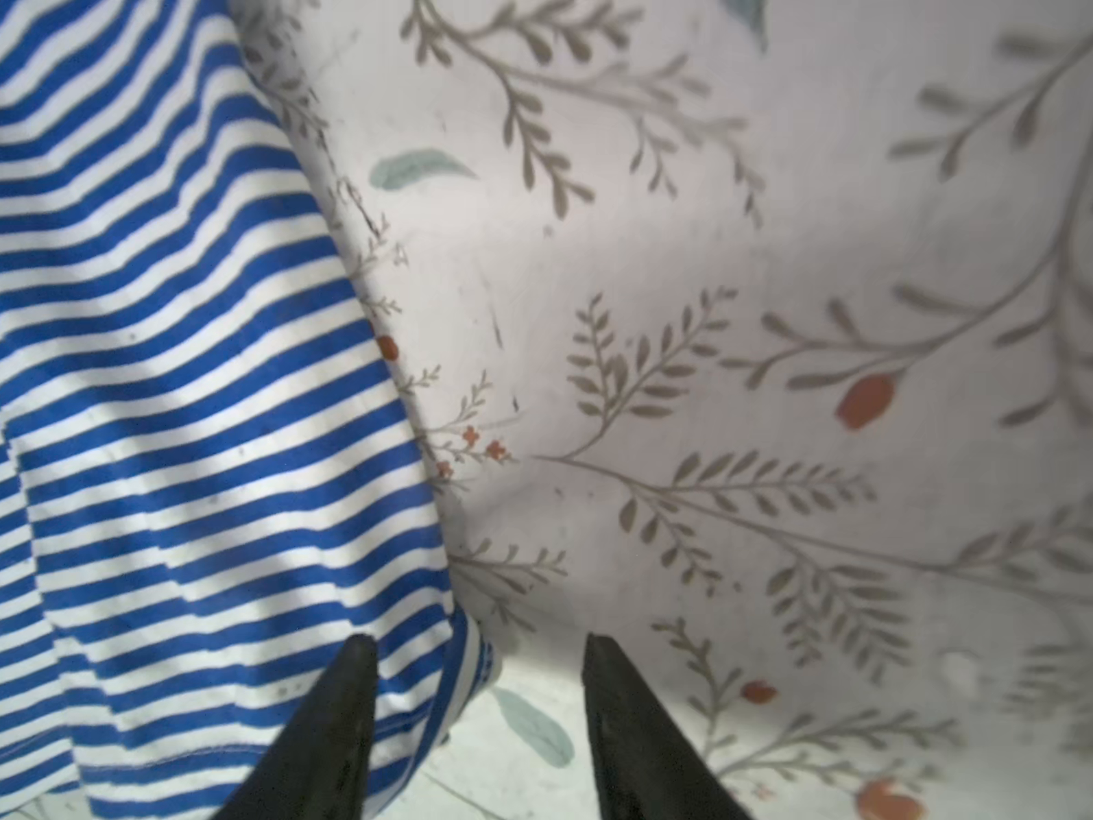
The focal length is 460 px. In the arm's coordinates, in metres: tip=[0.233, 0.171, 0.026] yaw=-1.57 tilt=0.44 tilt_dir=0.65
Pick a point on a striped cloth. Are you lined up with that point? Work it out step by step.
Striped cloth: at (123, 435)
Where the gripper would land: (502, 618)
Error right in the image ~ -0.097 m
Error up in the image ~ 0.039 m
Image right, in the arm's axes = (cos(yaw), sin(yaw)) = (cos(-1.57), sin(-1.57)) = (0.001, -1.000)
Image up, in the arm's axes = (-sin(yaw), cos(yaw)) = (1.000, 0.001)
Move = error right * image right + error up * image up = -0.097 * (0.001, -1.000) + 0.039 * (1.000, 0.001) = (0.039, 0.097) m
Target = tip + move = (0.233, 0.171) + (0.039, 0.097) = (0.272, 0.268) m
Distance to move = sqrt(0.039**2 + 0.097**2) = 0.105 m
Lined up (within 0.02 m)? 0.105 >= 0.02, so no
